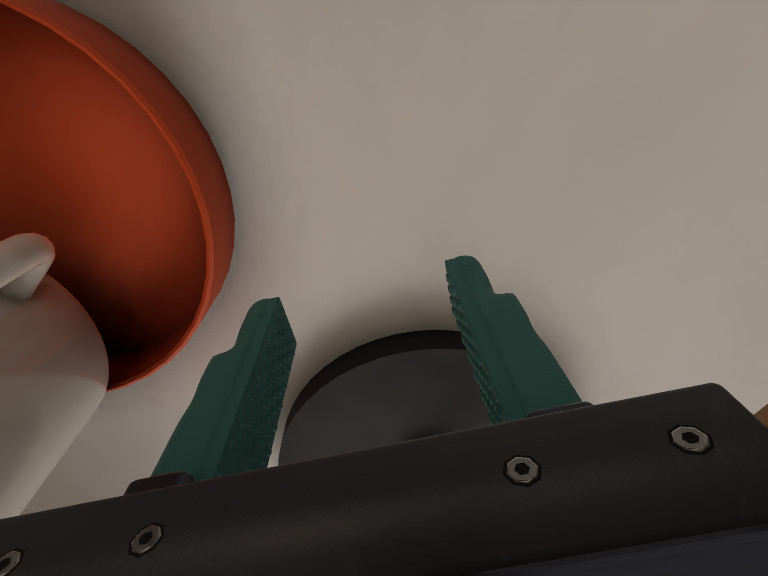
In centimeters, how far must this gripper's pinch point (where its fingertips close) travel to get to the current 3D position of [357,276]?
7.6

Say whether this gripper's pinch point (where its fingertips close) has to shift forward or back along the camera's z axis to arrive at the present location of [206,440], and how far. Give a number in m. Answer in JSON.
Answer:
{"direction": "back", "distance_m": 0.059}

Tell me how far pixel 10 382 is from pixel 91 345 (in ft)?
0.134

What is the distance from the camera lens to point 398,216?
0.214m

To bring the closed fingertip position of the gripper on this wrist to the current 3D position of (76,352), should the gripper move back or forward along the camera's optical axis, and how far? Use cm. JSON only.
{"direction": "forward", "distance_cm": 2.5}

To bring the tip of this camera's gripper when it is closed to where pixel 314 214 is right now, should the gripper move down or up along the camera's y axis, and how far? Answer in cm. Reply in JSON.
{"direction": "up", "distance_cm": 4.0}

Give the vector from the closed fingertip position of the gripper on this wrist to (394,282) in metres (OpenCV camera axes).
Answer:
(0.011, -0.008, 0.077)

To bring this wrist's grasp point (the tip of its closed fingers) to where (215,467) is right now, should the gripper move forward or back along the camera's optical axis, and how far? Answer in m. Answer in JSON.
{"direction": "back", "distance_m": 0.065}

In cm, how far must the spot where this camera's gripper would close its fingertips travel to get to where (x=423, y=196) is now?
7.9

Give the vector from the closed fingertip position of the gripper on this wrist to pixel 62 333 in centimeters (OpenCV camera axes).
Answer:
(-11.9, 1.2, 2.0)

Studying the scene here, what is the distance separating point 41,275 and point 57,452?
0.069 metres

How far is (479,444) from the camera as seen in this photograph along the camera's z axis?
2.41 inches

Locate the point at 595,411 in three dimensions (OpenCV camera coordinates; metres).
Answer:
(0.029, 0.017, 0.062)

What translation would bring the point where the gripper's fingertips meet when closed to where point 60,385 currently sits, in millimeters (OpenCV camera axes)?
(-115, 31, 14)

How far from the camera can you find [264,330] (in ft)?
0.429

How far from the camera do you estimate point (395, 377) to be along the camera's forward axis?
235 mm

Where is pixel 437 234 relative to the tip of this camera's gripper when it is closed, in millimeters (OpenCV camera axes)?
(32, -31, 66)

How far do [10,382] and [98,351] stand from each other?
0.045 metres

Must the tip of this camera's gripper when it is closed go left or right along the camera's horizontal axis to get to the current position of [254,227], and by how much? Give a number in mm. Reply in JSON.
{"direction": "left", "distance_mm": 56}

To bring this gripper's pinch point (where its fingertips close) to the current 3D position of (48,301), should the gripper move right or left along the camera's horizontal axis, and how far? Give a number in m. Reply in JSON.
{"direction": "left", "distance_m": 0.125}
